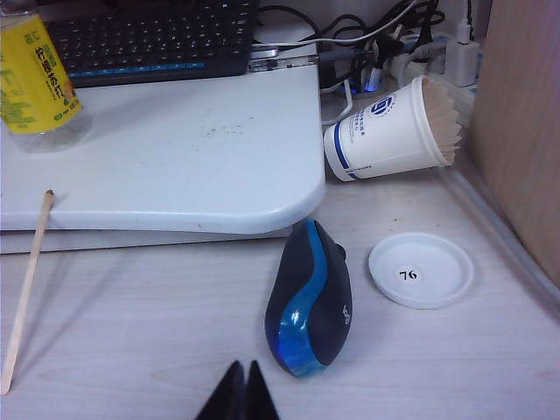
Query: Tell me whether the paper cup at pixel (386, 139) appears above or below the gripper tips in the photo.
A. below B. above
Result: B.
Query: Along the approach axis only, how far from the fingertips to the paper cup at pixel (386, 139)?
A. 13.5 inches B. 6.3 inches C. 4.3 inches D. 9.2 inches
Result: D.
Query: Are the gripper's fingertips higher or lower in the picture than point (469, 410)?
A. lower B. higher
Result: B.
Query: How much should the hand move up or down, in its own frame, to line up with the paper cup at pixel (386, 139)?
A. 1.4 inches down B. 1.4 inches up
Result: A.
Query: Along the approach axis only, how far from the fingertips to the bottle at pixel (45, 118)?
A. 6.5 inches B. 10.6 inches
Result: B.
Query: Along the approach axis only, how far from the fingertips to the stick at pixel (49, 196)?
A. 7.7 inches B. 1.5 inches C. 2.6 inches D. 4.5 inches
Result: A.
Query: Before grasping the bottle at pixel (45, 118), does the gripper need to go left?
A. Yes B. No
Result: A.
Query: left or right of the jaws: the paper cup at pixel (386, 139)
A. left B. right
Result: B.
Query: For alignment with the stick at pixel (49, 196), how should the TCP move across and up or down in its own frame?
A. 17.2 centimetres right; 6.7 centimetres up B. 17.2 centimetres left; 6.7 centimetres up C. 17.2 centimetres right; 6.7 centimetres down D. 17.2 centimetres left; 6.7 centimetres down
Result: D.
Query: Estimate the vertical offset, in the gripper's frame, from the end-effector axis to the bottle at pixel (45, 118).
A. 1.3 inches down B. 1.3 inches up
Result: A.
